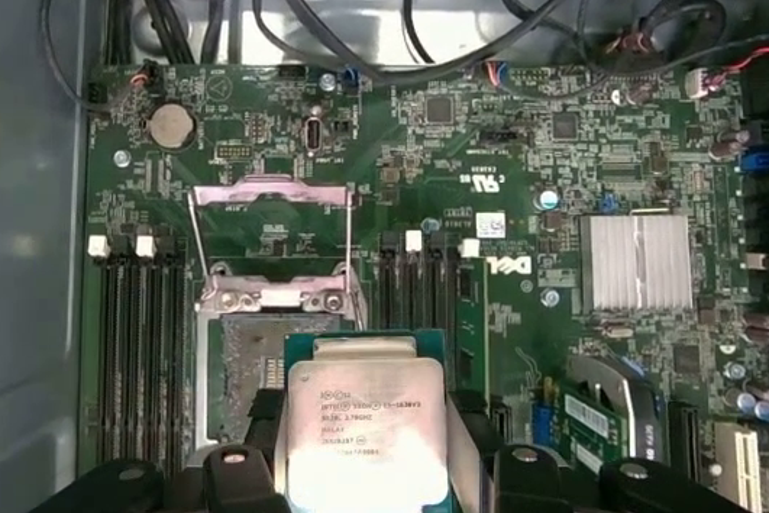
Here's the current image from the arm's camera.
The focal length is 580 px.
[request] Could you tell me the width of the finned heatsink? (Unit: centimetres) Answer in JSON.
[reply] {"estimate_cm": 4.5}
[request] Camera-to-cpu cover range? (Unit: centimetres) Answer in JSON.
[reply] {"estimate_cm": 22.0}
